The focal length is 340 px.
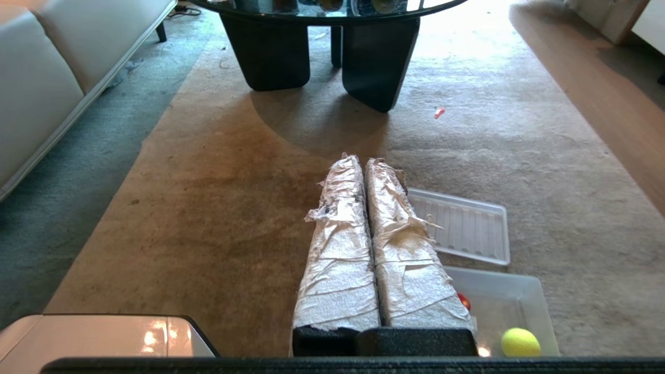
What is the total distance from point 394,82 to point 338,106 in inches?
9.54

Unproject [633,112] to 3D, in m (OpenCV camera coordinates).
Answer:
(1.124, -0.291, 1.229)

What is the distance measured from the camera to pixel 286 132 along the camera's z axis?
114.1 centimetres

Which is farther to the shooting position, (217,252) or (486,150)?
(486,150)

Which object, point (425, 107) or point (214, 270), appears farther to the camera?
point (425, 107)

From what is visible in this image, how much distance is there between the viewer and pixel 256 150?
1.081m

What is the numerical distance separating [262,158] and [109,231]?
46.0cm

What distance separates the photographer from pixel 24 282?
787 mm

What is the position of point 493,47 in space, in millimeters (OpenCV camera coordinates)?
(762, -679, 1566)

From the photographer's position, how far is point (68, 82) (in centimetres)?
93.0

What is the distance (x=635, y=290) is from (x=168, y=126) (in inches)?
55.82

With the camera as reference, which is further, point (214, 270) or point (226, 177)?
point (226, 177)

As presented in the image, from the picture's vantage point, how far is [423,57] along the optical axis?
1489 mm

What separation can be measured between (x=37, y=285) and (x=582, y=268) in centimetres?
130.4

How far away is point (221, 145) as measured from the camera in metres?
1.098

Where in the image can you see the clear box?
(519, 283)

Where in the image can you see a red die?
[464, 301]

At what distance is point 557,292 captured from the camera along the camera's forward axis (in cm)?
76.3

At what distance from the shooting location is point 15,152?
790 mm
